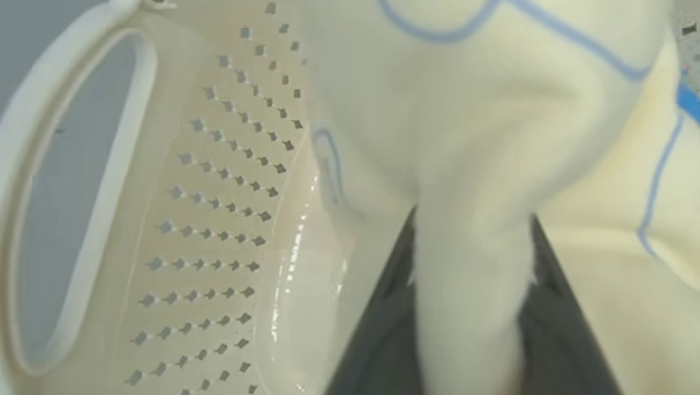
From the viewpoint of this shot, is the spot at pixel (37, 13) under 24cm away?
no

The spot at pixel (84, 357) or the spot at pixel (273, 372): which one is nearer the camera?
spot at pixel (84, 357)

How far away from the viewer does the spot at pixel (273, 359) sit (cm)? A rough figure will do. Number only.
26

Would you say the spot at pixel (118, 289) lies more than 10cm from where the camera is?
yes

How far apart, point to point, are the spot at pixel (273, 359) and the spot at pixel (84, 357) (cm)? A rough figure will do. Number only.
8

